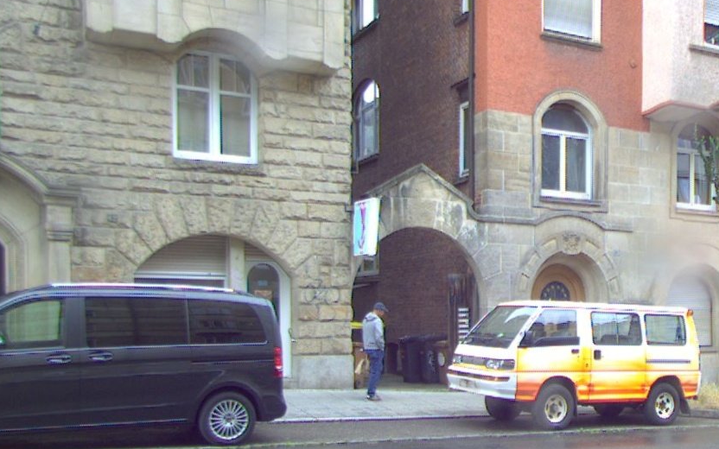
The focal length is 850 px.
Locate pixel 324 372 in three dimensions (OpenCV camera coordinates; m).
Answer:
(-0.64, 2.68, 16.22)

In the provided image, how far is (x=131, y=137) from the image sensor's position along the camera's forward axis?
15.5 metres

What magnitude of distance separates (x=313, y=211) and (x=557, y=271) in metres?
5.99

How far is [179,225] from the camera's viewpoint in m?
15.6

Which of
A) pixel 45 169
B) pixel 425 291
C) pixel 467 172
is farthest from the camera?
pixel 425 291

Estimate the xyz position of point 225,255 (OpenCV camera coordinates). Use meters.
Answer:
(-2.33, 0.57, 16.07)

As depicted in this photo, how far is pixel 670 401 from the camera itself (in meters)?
13.6

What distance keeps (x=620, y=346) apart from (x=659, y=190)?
24.5 ft

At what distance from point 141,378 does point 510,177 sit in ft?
32.3

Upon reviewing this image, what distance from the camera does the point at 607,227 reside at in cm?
1884

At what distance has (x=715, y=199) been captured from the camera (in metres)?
16.6

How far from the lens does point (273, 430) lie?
11582 millimetres

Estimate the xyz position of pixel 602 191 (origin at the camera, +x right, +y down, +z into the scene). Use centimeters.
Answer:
(549, -76, 1891)

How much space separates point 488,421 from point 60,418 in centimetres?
583

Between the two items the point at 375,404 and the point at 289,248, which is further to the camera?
the point at 289,248

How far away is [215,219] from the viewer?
15779 mm

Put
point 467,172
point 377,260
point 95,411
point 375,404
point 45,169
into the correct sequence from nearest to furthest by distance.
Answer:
point 95,411 → point 375,404 → point 45,169 → point 467,172 → point 377,260

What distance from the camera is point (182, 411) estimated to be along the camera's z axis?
10.7m

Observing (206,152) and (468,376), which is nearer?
(468,376)

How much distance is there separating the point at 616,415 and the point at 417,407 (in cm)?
340

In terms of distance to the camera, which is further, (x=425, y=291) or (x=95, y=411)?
(x=425, y=291)

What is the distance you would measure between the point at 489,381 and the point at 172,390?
14.6 ft

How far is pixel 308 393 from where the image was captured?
48.7 feet
